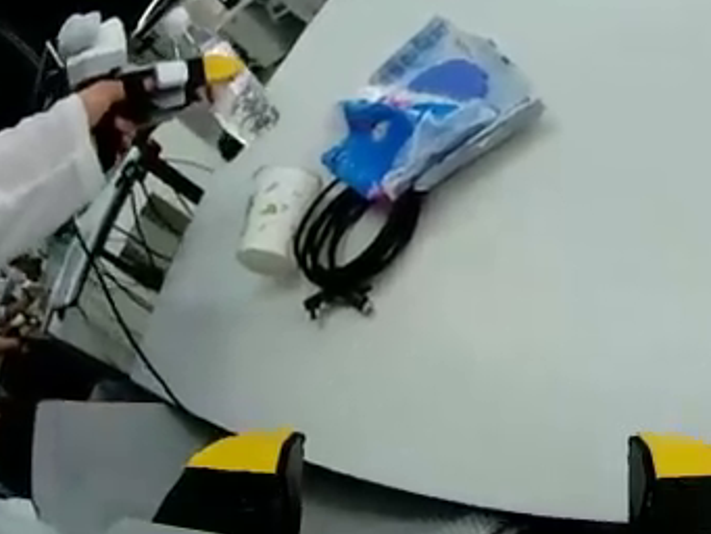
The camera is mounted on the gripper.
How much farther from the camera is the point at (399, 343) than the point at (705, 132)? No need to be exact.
The point at (399, 343) is 9 centimeters farther back.
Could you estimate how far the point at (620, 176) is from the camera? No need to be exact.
Its depth is about 20 centimeters.
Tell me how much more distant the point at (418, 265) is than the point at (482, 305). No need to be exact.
The point at (418, 265) is 5 centimeters farther back.
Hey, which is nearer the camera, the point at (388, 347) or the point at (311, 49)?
The point at (388, 347) sits closer.
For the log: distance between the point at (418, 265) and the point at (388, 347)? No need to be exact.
Somewhere around 6 centimeters.
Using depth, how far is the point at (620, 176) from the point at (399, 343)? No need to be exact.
Close to 16 centimeters.
